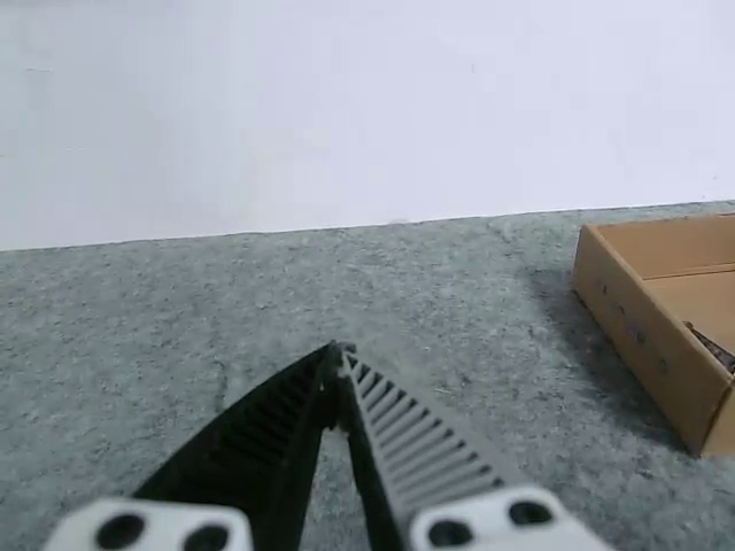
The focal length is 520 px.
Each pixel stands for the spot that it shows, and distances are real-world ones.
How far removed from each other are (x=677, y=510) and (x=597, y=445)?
0.04 m

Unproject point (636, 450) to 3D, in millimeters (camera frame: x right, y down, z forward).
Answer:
(128, 82, 247)

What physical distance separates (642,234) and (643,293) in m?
0.10

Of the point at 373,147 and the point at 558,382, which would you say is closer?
the point at 558,382

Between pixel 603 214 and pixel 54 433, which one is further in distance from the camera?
pixel 603 214

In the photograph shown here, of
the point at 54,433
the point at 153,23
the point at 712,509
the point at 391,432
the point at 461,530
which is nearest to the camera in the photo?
the point at 461,530

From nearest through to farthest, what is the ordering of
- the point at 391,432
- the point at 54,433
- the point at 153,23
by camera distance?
the point at 391,432
the point at 54,433
the point at 153,23

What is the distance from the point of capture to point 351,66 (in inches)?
17.43

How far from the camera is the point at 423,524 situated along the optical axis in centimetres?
7.5

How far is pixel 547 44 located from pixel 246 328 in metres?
0.34

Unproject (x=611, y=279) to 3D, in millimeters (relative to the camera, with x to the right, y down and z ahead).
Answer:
(150, 2, 320)

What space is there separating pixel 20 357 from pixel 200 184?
217mm

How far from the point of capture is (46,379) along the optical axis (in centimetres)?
31.5

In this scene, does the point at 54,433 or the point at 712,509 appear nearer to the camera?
the point at 712,509

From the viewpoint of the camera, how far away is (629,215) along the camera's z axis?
1.652 ft

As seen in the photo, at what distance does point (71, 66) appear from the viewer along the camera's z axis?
431 mm

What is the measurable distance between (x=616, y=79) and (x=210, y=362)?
0.41 m

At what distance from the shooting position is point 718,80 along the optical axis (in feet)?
1.50

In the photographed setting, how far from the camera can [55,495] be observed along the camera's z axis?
245mm

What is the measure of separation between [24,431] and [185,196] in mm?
264

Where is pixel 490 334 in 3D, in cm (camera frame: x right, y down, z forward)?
(7.8, 3.6, 32.5)

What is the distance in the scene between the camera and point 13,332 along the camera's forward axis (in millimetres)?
356

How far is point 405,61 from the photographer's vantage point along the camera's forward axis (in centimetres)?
44.3
